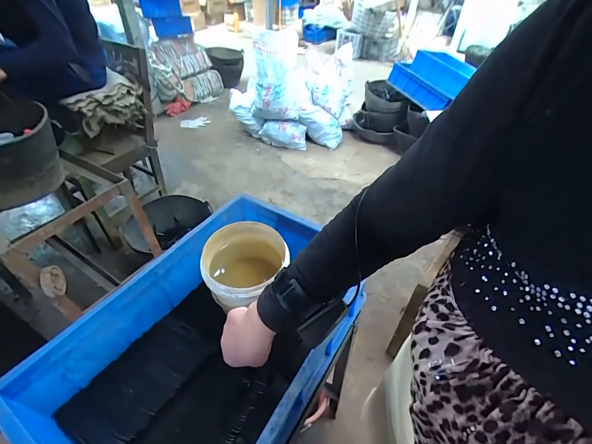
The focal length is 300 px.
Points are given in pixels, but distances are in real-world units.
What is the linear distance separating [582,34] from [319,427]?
1.178 m

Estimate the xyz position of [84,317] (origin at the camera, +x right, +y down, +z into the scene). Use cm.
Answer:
(-32.9, 14.8, 47.4)

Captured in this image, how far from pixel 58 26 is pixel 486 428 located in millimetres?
1480

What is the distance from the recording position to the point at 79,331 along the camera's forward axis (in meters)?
0.464

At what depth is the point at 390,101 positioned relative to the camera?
98.03 inches

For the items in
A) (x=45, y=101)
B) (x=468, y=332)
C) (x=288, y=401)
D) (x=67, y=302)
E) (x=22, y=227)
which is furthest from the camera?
(x=22, y=227)

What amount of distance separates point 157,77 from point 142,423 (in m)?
2.668

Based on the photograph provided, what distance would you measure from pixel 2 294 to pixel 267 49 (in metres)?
2.287

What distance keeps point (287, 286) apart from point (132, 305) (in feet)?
1.045

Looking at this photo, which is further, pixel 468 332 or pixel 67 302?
pixel 67 302

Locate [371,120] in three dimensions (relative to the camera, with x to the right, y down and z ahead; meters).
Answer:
(0.625, -0.845, 2.526)

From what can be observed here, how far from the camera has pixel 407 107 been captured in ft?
8.038

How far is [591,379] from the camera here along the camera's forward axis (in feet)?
0.484

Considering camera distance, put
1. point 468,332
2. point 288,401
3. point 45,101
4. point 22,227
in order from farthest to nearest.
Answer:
point 22,227 → point 45,101 → point 288,401 → point 468,332

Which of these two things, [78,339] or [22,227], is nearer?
[78,339]

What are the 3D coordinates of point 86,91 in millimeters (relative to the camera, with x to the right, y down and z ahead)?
(-828, -519, 1204)

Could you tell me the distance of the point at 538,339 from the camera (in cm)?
16.6

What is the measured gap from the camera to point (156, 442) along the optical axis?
471 millimetres

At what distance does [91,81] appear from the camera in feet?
3.968

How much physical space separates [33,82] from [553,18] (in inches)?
58.01

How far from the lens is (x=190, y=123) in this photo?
8.467 feet

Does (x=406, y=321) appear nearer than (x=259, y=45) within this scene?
Yes

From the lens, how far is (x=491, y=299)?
19.1 cm
